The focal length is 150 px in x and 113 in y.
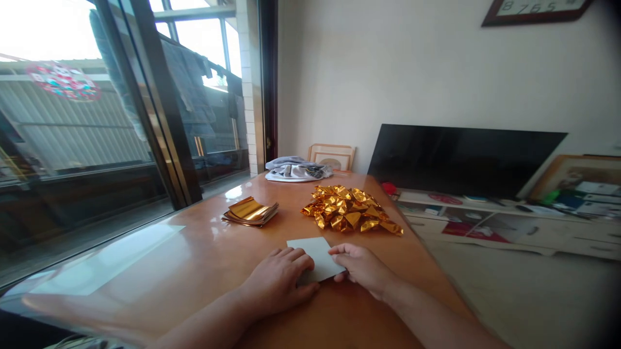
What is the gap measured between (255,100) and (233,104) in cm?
125.1

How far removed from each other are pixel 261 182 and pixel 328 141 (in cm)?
102.8

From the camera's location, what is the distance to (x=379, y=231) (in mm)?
497

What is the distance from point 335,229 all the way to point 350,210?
94 millimetres

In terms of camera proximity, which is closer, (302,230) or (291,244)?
(291,244)

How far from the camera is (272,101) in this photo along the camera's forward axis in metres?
1.308

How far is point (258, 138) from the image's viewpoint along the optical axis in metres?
1.499

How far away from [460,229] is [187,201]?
2.163 metres

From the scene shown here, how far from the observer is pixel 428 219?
1.422m

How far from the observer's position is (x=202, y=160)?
127.0cm

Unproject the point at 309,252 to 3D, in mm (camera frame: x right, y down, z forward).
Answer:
(-5, 234, 372)

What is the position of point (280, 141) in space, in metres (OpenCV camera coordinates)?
(-0.315, -0.500, 1.555)

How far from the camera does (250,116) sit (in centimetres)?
141.6

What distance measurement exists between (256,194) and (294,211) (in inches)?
56.06

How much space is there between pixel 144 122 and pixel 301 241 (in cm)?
88.5

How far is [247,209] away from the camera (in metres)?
0.539

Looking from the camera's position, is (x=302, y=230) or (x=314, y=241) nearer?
(x=314, y=241)

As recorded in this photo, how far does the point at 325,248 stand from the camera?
0.380 metres

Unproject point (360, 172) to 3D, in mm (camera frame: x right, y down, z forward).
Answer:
(599, -105, 1904)

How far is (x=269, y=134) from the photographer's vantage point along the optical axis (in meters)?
1.423
